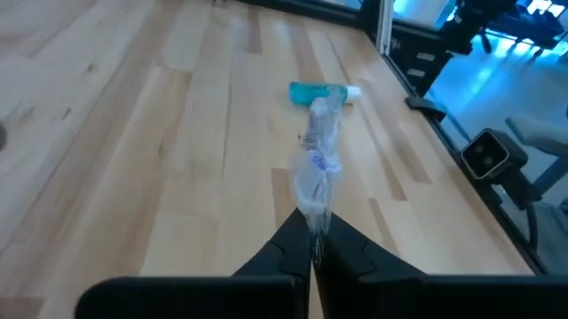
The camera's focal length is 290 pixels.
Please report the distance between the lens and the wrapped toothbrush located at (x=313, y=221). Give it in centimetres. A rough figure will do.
9
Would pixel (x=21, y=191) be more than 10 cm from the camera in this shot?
Yes
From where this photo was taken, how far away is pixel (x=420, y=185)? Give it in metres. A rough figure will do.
0.30
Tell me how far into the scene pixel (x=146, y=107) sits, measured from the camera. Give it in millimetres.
282
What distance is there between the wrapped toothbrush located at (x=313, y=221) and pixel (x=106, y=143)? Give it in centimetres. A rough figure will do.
22
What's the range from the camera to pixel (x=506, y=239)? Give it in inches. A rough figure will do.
11
